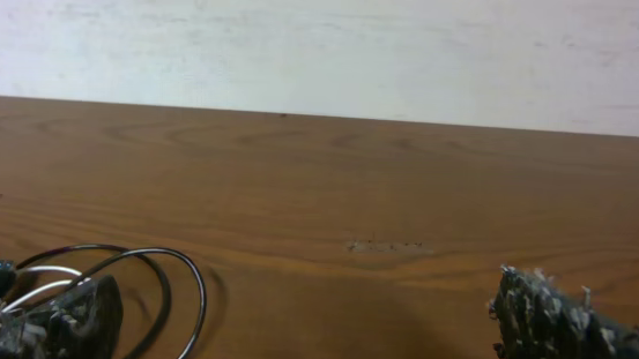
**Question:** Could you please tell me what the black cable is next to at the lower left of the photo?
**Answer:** The black cable is next to the dark gripper finger at the lower left.

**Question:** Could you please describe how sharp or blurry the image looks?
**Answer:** The image looks somewhat soft and slightly blurry.

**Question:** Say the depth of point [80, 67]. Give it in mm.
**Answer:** 585 millimeters.

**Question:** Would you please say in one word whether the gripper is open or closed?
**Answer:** Open

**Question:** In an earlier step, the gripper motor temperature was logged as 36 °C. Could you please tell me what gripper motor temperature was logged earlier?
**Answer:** 36 °C

